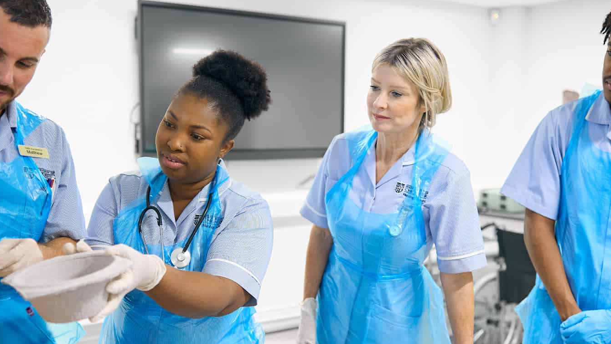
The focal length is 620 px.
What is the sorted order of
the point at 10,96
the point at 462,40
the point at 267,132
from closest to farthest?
the point at 10,96, the point at 267,132, the point at 462,40

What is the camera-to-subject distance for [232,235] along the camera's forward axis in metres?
1.34

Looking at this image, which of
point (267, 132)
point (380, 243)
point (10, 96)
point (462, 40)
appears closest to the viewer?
point (10, 96)

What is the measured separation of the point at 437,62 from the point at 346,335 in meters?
0.82

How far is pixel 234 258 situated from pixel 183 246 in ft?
0.48

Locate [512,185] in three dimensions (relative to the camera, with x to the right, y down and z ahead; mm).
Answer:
(599, 40, 1828)

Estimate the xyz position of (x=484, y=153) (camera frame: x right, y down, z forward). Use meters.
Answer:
(1.63, -0.17, 5.73)

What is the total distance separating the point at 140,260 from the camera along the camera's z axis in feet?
3.25

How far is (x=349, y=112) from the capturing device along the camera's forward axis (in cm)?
474

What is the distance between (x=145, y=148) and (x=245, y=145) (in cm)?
70

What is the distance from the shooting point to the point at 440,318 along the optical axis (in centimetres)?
178

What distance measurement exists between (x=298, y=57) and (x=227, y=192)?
9.77 feet

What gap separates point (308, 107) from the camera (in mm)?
4374

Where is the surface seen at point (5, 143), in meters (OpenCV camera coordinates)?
(-0.62, -0.06, 1.24)

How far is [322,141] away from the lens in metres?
4.49

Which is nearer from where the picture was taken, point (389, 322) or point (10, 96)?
point (10, 96)

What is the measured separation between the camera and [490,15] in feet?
18.3

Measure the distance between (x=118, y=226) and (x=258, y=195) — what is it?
1.11ft

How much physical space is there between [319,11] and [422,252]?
120 inches

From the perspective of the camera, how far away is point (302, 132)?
14.4ft

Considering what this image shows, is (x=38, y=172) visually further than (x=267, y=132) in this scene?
No

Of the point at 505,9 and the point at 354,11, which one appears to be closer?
the point at 354,11

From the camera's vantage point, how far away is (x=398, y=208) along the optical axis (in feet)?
5.68
